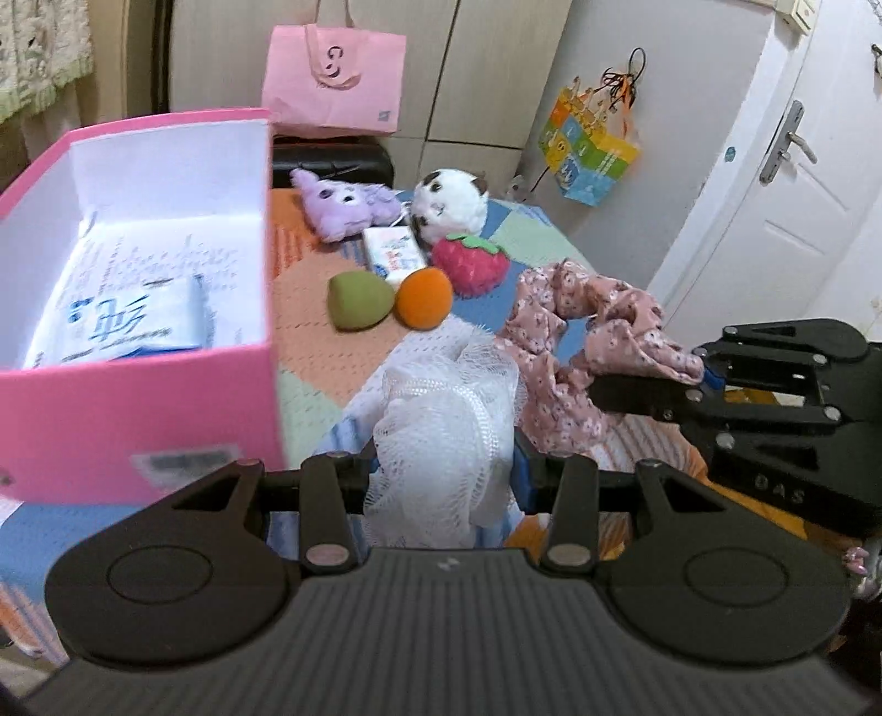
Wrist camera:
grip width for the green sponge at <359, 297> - 4.6 centimeters
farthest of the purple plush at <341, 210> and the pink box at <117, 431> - The purple plush
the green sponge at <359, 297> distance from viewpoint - 26.4 centimeters
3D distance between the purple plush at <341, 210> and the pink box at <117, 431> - 26.4 centimeters
